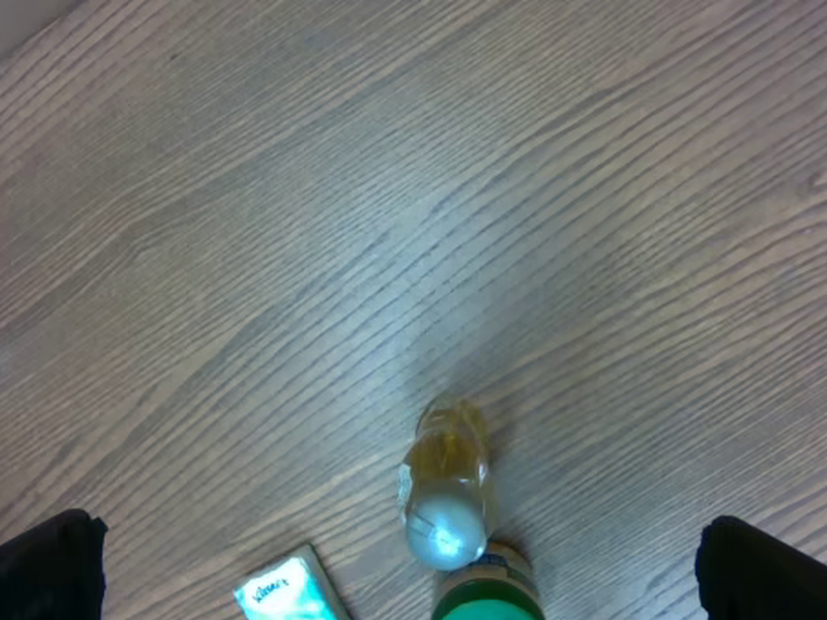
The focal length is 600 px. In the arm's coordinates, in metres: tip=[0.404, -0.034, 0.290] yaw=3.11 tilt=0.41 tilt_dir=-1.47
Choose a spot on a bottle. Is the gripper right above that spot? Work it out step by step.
Bottle: pixel (447, 485)
Where the gripper would land: (444, 371)
Gap right in the image ≈ 0.004 m
Gap up in the image ≈ -0.030 m
Image right, in the arm's axes = (cos(yaw), sin(yaw)) = (cos(3.11), sin(3.11)) = (-1.000, 0.032)
Image up, in the arm's axes = (-sin(yaw), cos(yaw)) = (-0.032, -1.000)
Move = gap right * image right + gap up * image up = 0.004 * (-1.000, 0.032) + (-0.030) * (-0.032, -1.000) = (-0.003, 0.030) m
New position = tip + move = (0.404, -0.034) + (-0.003, 0.030) = (0.401, -0.004) m
Distance to move = sqrt((-0.003)^2 + 0.030^2) = 0.030 m
Lined up (within 0.02 m)? 0.030 >= 0.02, so no
